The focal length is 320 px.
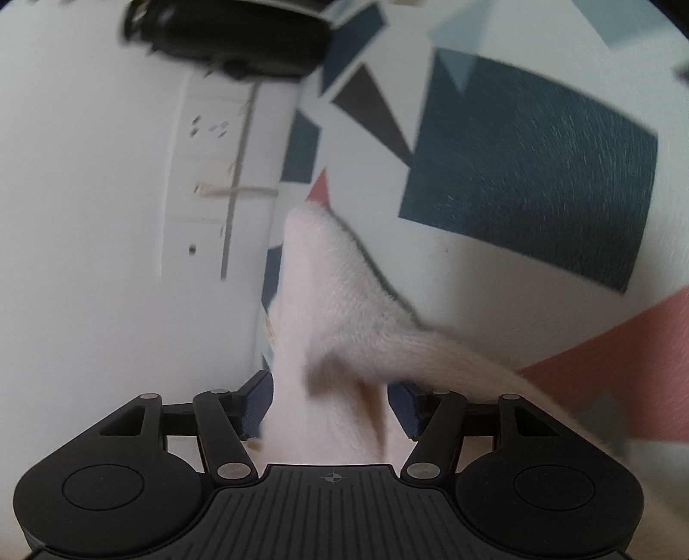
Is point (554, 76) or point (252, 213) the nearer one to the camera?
point (554, 76)

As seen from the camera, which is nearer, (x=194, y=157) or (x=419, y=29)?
(x=419, y=29)

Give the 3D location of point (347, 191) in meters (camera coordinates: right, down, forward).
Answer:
(0.013, -0.077, 0.219)

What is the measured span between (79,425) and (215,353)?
34.5 centimetres

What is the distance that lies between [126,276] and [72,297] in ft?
0.339

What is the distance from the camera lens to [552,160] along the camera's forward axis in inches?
3.17

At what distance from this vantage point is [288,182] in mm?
364

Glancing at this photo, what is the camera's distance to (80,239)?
0.347 metres

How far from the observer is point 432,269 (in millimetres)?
140

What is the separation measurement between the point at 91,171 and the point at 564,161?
1.551 feet

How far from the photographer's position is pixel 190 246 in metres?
0.413

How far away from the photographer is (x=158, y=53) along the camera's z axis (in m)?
0.277

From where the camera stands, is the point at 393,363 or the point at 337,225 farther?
the point at 337,225

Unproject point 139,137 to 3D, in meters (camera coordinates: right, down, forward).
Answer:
(-0.241, -0.209, 0.324)

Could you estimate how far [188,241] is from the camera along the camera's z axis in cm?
40.8

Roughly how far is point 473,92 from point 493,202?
53mm

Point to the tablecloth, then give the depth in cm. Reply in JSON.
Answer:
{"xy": [530, 181], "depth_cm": 9.0}

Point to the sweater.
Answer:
(327, 310)

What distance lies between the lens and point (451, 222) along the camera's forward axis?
129mm
